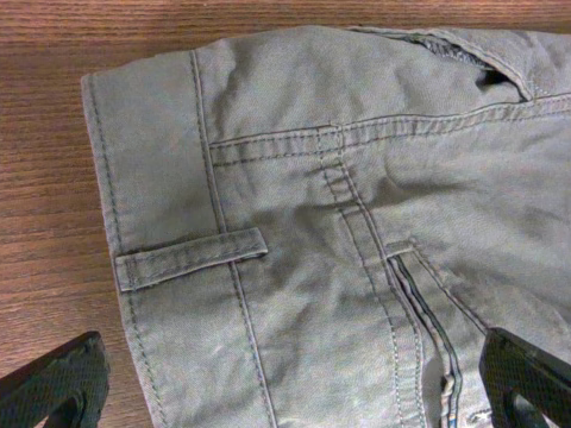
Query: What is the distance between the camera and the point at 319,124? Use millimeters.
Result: Roughly 181 mm.
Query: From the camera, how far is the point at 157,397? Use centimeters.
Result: Close to 15.7 cm.
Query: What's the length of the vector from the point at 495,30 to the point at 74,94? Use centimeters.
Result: Close to 21.1 cm.
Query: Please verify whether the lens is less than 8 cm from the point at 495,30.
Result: No
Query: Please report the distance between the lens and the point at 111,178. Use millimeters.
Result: Roughly 161 mm from the viewpoint.
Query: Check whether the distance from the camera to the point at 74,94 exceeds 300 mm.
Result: No
